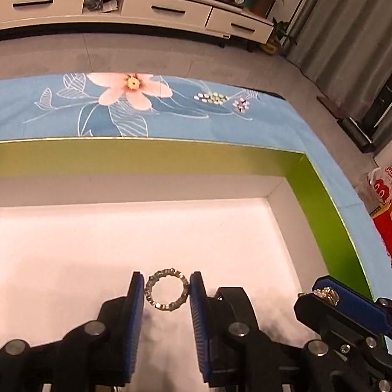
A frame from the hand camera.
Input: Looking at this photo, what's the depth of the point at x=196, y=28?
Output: Around 155.9 centimeters.
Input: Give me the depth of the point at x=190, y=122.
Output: Around 31.0 centimeters.
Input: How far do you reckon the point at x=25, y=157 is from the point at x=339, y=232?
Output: Around 23.4 centimeters.
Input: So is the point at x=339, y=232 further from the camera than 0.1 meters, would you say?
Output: Yes.
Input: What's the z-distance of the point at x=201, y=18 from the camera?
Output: Around 150.7 centimeters.
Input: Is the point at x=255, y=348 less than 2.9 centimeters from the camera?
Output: No.
